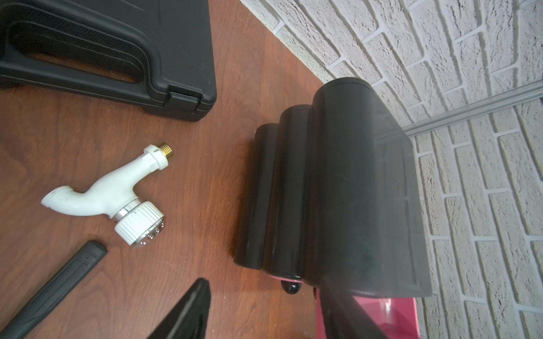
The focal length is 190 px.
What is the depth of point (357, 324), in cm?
6.3
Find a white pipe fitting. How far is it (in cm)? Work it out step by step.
Pixel: (110, 198)
Endpoints: (105, 174), (138, 244)
Span in the image = sqrt((138 - 105)^2 + (244 - 174)^2) = 77 px
Actual span ≈ 6.8 cm
Depth = focal length * actual span / span in the image = 190 * 6.8 / 77 = 16.8 cm
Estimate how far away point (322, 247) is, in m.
0.16
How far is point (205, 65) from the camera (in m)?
0.22
